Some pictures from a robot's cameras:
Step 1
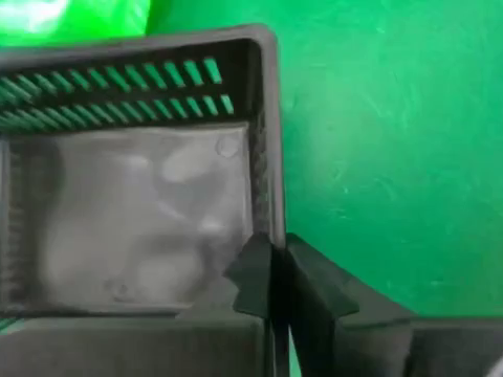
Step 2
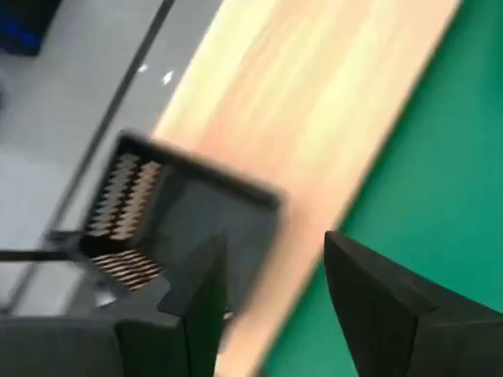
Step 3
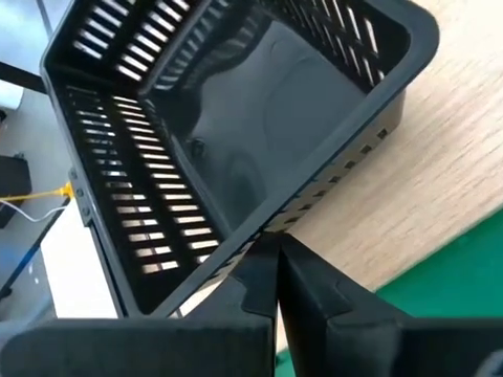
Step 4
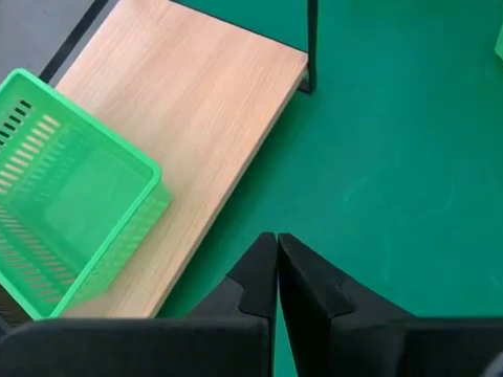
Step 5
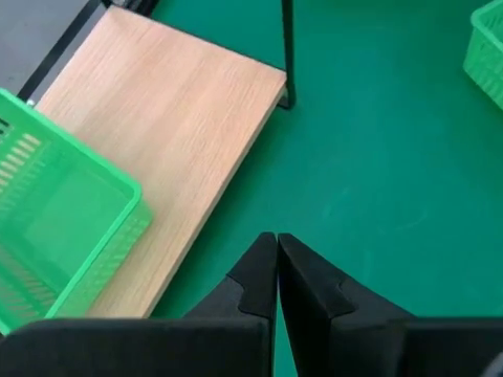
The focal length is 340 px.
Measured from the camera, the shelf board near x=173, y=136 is 26.9 centimetres away.
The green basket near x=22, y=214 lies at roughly 26.8 centimetres from the camera.
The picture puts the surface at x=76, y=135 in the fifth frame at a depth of 28.2 centimetres.
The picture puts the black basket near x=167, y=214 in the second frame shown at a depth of 30.4 centimetres.
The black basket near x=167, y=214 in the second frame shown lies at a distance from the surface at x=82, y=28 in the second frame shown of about 196.5 centimetres.
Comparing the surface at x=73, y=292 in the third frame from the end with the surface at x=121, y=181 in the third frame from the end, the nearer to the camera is the surface at x=121, y=181 in the third frame from the end.
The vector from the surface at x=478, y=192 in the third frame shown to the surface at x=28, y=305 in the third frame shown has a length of 258.7 centimetres.
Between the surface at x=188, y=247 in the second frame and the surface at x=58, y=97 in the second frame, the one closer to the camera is the surface at x=188, y=247 in the second frame.
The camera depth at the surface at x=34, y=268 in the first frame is 15.7 centimetres.
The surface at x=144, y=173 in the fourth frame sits 23.7 centimetres from the camera.
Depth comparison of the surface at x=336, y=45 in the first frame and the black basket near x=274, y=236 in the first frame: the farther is the surface at x=336, y=45 in the first frame.
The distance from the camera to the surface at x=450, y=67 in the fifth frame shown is 30.2 centimetres.
